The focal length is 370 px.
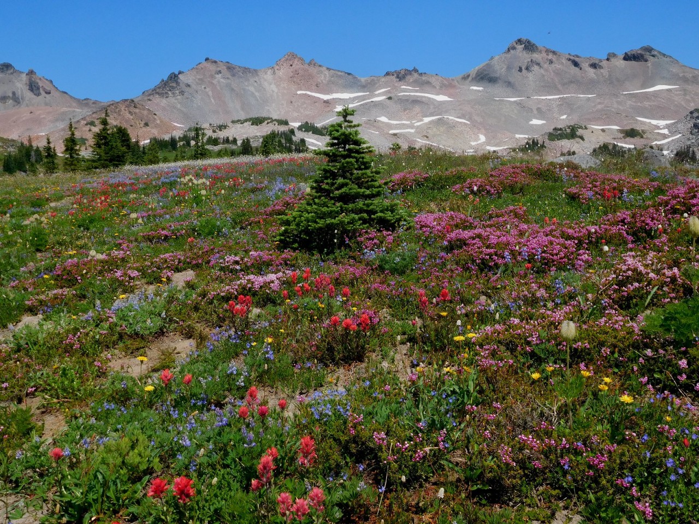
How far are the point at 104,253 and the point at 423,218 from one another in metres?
8.33

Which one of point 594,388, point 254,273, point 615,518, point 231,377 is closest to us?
point 615,518

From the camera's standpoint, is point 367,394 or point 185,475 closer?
point 185,475

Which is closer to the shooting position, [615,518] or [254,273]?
[615,518]

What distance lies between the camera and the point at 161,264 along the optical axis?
858 cm

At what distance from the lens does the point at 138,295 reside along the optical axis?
703cm

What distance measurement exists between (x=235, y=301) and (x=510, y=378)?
166 inches

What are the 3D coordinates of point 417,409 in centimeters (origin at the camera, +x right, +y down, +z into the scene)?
(72, 156, 389)

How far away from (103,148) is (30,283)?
218 feet

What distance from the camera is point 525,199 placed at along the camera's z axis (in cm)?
1153

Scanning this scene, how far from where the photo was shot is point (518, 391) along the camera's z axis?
3959 millimetres

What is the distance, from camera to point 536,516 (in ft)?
9.30

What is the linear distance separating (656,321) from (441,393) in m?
2.58

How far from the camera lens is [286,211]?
11.5 meters

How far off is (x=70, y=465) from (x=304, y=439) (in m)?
2.26

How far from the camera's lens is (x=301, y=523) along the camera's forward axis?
2426mm

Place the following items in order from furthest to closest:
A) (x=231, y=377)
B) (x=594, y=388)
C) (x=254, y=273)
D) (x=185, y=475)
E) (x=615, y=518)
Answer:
(x=254, y=273), (x=231, y=377), (x=594, y=388), (x=185, y=475), (x=615, y=518)

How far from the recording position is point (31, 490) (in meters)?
3.22

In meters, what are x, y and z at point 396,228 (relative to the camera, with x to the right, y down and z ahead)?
(1.25, -0.88, 9.77)

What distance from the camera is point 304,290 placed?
6.18 m

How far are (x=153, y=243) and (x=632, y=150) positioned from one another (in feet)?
74.3

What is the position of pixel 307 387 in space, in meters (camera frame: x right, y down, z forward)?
(-0.54, 1.61, 4.70)

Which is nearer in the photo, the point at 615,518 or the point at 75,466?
the point at 615,518
